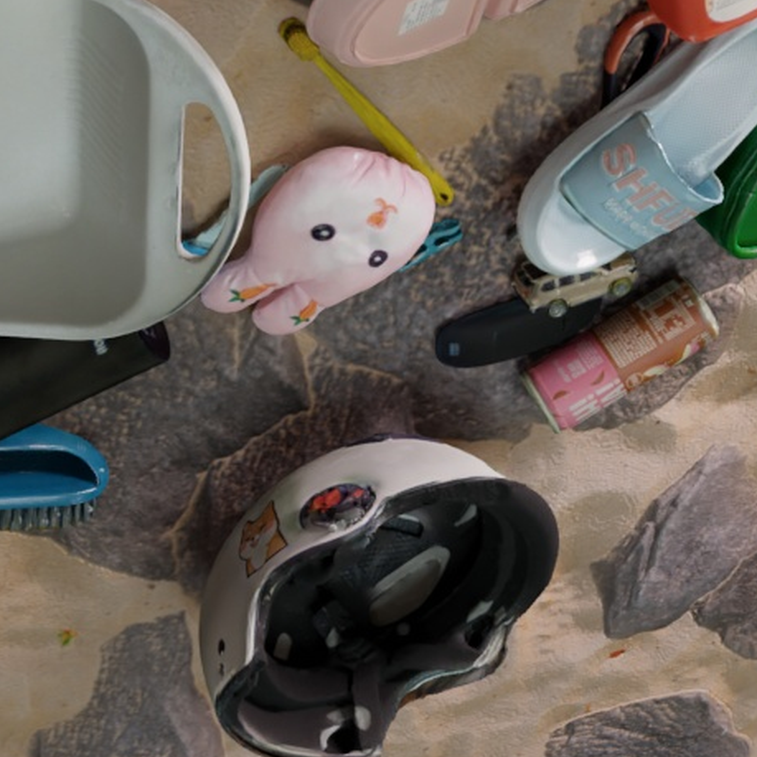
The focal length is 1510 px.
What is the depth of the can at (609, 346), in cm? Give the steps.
Opposite edges: (537, 405), (707, 302)
Real span: about 15.0 cm
Span in pixels = sqrt((707 - 537)^2 + (405 - 302)^2) = 199 px
Distance = focal length * real span / span in pixels = 1510 * 15.0 / 199 = 113.8 cm
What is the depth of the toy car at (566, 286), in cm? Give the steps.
Opposite edges: (511, 285), (634, 283)
Real span: about 8.8 cm
Span in pixels = sqrt((634 - 511)^2 + (285 - 283)^2) = 123 px
Distance = focal length * real span / span in pixels = 1510 * 8.8 / 123 = 108.0 cm
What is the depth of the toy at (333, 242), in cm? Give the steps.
Opposite edges: (386, 153), (266, 333)
Real span: about 13.9 cm
Span in pixels = sqrt((386 - 266)^2 + (333 - 153)^2) = 216 px
Distance = focal length * real span / span in pixels = 1510 * 13.9 / 216 = 97.2 cm
